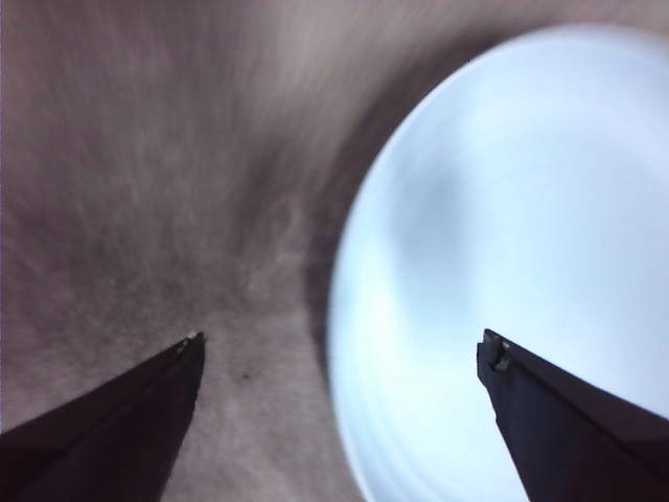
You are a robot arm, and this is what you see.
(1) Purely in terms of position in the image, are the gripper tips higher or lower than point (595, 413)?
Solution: higher
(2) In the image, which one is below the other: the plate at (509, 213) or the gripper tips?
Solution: the gripper tips
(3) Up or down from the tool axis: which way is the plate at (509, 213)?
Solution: up
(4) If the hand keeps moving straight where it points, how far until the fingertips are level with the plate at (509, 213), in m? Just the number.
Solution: 0.054
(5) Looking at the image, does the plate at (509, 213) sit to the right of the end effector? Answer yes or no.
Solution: yes
